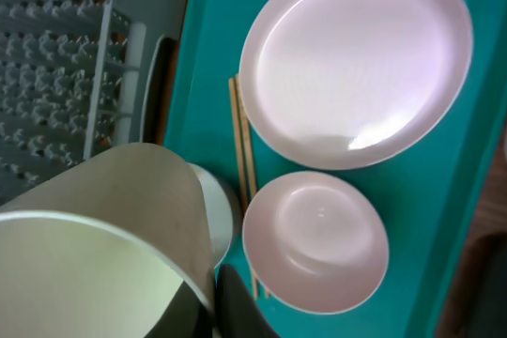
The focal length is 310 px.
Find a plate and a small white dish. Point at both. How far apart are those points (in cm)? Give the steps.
Plate: pixel (356, 64), depth ≈ 27.2 cm
Small white dish: pixel (314, 233), depth ≈ 28.7 cm
Difference in the image plane ≈ 15.8 cm
Depth difference = 28.7 − 27.2 = 1.5 cm
Straight-line distance = √(difference in the image plane² + depth difference²) = √(15.8² + 1.5²) = 15.9 cm
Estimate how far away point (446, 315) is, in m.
0.244
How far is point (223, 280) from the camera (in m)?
0.079
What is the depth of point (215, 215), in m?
0.305
